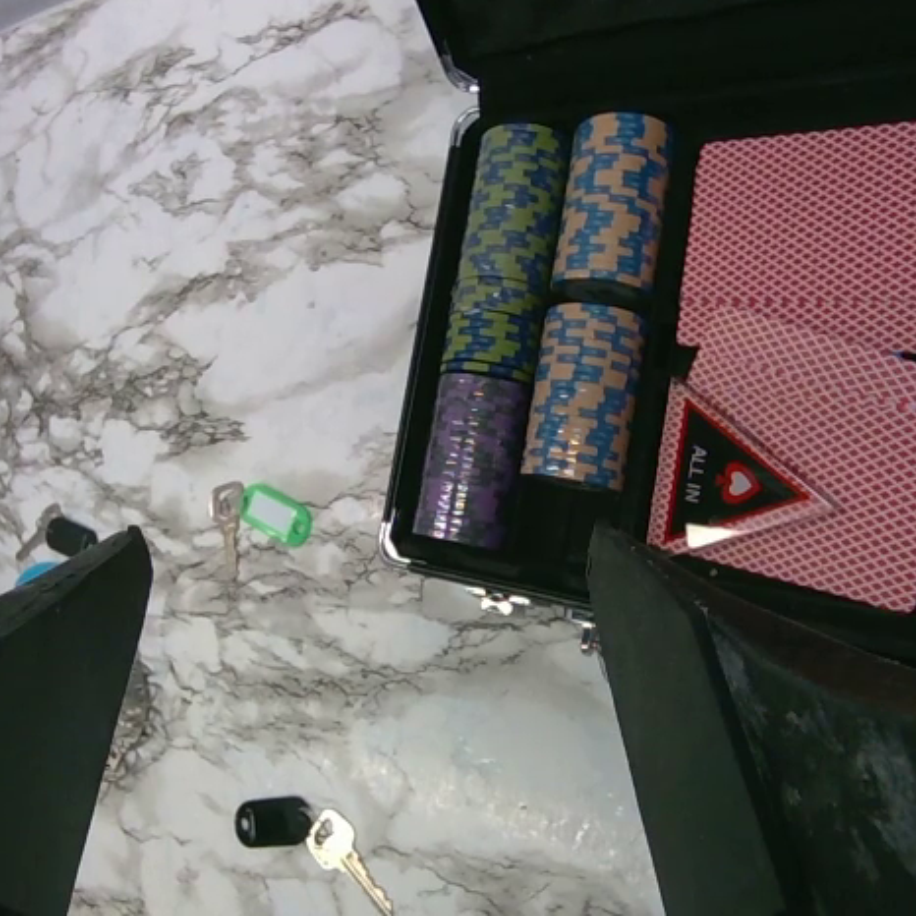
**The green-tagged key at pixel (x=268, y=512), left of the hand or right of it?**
Left, judging by the image.

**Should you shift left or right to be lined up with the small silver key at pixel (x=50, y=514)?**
left

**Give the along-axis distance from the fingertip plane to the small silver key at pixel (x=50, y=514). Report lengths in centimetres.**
About 21.7 cm, forward only.

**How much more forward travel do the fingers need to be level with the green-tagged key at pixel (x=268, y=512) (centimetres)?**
15.8 cm or so.

